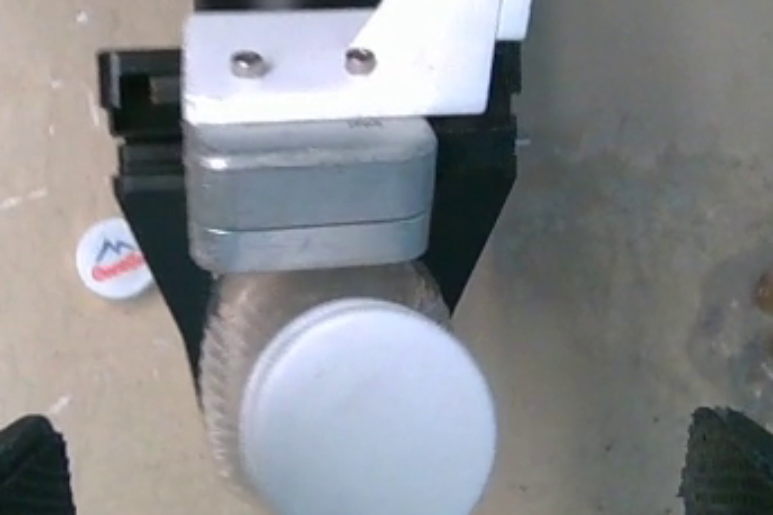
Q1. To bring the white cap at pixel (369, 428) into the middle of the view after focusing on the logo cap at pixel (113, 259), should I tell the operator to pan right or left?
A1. right

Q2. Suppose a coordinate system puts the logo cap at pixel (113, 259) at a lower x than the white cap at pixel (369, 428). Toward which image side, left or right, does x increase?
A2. right

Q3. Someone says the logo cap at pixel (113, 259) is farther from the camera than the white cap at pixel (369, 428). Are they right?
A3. yes

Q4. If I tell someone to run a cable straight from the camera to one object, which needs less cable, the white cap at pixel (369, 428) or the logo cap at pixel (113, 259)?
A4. the white cap

